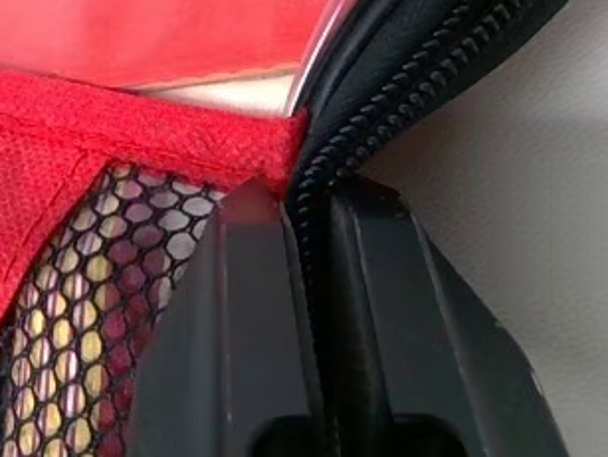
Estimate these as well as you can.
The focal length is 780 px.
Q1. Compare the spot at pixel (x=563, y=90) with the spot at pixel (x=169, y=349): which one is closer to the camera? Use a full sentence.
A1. Looking at the spot at pixel (x=563, y=90) and the spot at pixel (x=169, y=349), the camera sits closer to the spot at pixel (x=169, y=349).

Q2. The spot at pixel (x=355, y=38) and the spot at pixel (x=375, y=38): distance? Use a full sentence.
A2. The actual distance between the spot at pixel (x=355, y=38) and the spot at pixel (x=375, y=38) is close to 2 mm.

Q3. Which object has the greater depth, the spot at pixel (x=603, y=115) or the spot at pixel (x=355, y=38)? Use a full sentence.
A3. Between the spot at pixel (x=603, y=115) and the spot at pixel (x=355, y=38), the greater distance from the camera belongs to the spot at pixel (x=603, y=115).

